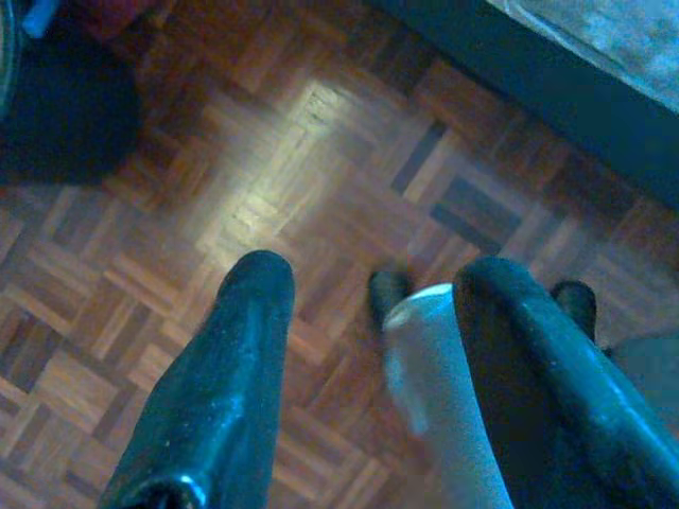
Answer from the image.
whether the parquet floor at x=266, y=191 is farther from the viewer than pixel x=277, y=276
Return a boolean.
true
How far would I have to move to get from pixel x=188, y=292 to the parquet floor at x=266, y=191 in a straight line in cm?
21.9 cm
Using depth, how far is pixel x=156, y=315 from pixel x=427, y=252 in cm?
46.6 cm
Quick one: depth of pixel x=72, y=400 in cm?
75.7 cm
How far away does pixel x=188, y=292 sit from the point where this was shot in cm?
72.5 cm
